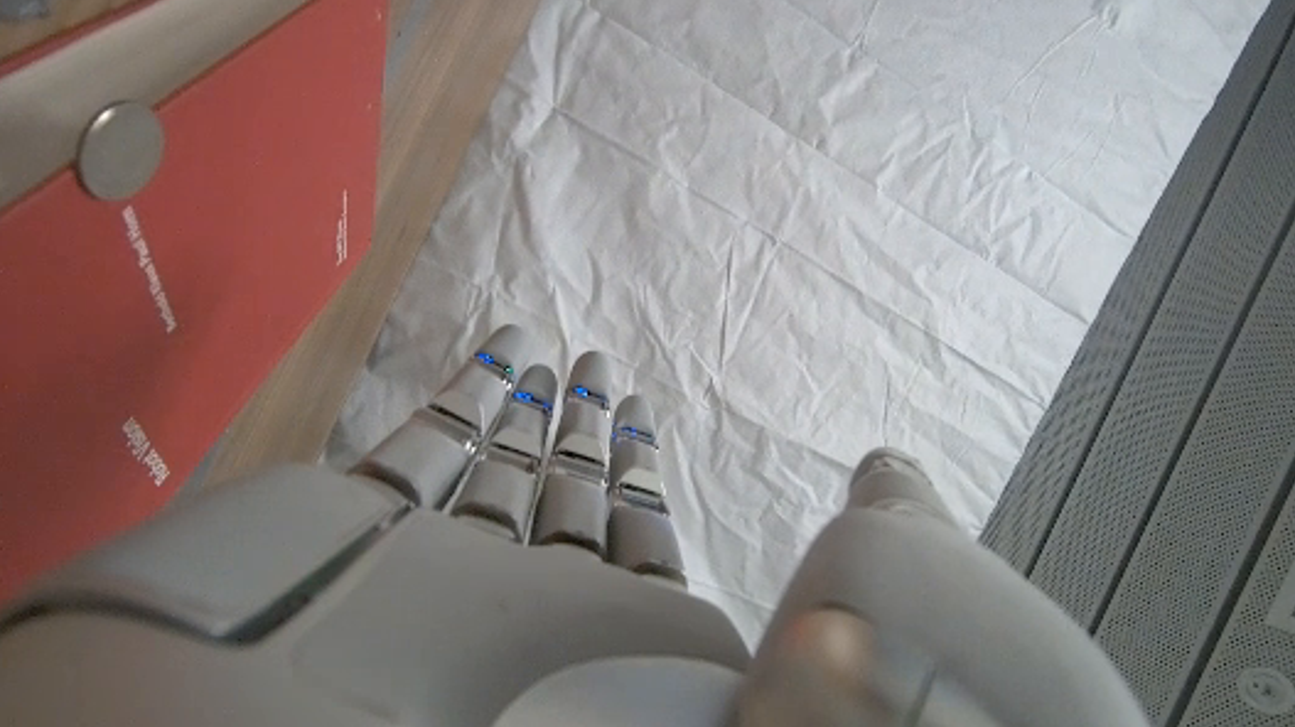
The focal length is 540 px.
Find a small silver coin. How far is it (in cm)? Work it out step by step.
Pixel: (119, 148)
Edges: (82, 188), (155, 115)
Apparent size = √((155 − 82)² + (188 − 115)²) = 103 px
Actual size ≈ 2.4 cm
Depth = focal length × actual size / apparent size = 540 × 2.4 / 103 = 12.6 cm
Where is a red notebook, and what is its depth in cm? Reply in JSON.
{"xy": [101, 381], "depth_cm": 16.6}
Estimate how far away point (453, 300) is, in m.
0.591
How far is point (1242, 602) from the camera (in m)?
1.055
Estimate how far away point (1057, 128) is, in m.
0.725
